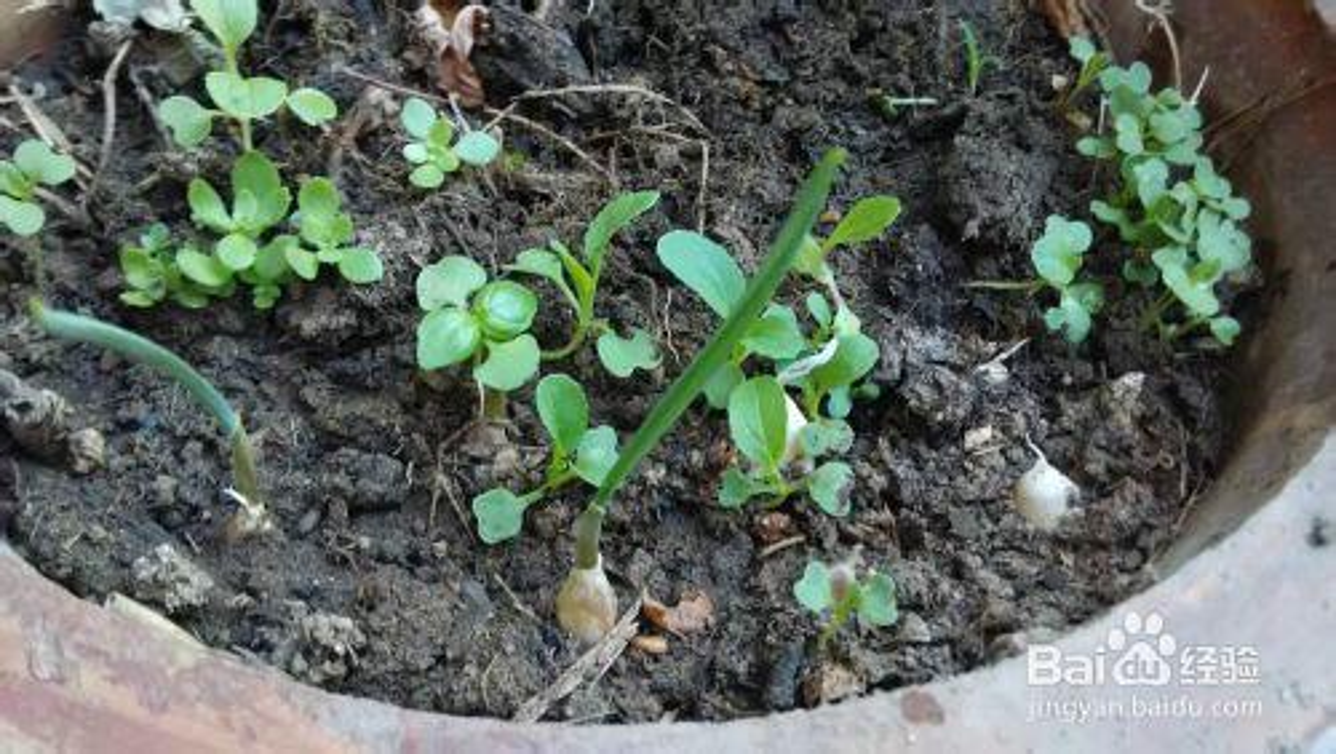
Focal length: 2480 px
- how long is the thing, the dried twig @ column 108, row 113
In cm, please. Roughly is fine. Number only.
= 4
- Which sits in front relative to the camera, the green sprout @ column 680, row 397 or the white garlic clove @ column 1043, row 493?
= green sprout
- Figure out the length of the leaf cluster @ column 247, row 241. In cm, please. Roughly is fine. Number only.
= 5
- Estimate the actual length of the small green leaf @ column 760, row 421. In cm, please. Roughly is fine. Number only.
= 2
- Give me the depth of the small green leaf @ column 760, row 421. In cm, please. Roughly is fine. Number only.
= 55
